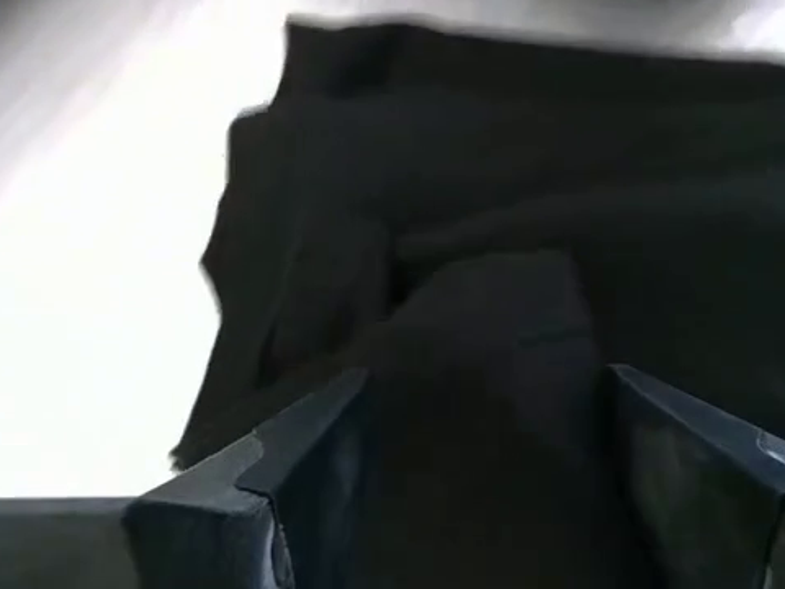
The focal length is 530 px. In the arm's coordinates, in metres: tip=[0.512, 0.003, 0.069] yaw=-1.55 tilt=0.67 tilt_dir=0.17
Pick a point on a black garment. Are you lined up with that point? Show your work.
Black garment: pixel (483, 346)
Going straight down, the gripper lands at: (486, 392)
Gap right in the image: about -0.001 m
Gap up in the image: about 0.009 m
Image right, in the arm's axes = (cos(yaw), sin(yaw)) = (cos(-1.55), sin(-1.55)) = (0.021, -1.000)
Image up, in the arm's axes = (-sin(yaw), cos(yaw)) = (1.000, 0.021)
Move = gap right * image right + gap up * image up = -0.001 * (0.021, -1.000) + 0.009 * (1.000, 0.021) = (0.009, 0.001) m
New position = tip + move = (0.512, 0.003) + (0.009, 0.001) = (0.521, 0.004) m
Length of the move = sqrt(0.009^2 + 0.001^2) = 0.009 m
Lined up (within 0.02 m)? 0.009 < 0.02, so yes
